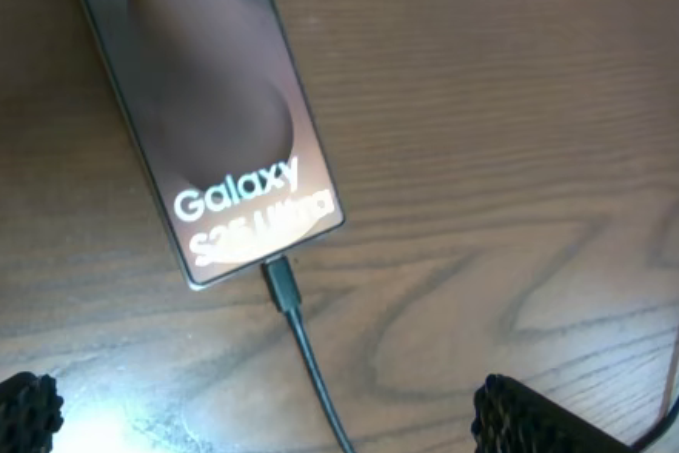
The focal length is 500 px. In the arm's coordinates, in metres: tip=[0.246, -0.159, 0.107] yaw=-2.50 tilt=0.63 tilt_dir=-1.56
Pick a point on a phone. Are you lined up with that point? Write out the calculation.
Phone: pixel (179, 2)
Going straight down, the gripper lands at: (148, 320)
Offset right in the picture ≈ 0.008 m
Offset up in the picture ≈ 0.129 m
Picture right, in the arm's axes = (cos(yaw), sin(yaw)) = (cos(-2.50), sin(-2.50)) = (-0.801, -0.598)
Picture up, in the arm's axes = (-sin(yaw), cos(yaw)) = (0.598, -0.801)
Move = offset right · picture right + offset up · picture up = 0.008 · (-0.801, -0.598) + 0.129 · (0.598, -0.801) = (0.071, -0.108) m
Target = tip + move = (0.246, -0.159) + (0.071, -0.108) = (0.317, -0.267) m
Length of the move = √(0.071² + (-0.108)²) = 0.129 m
Lined up (within 0.02 m)? 0.129 ≥ 0.02, so no
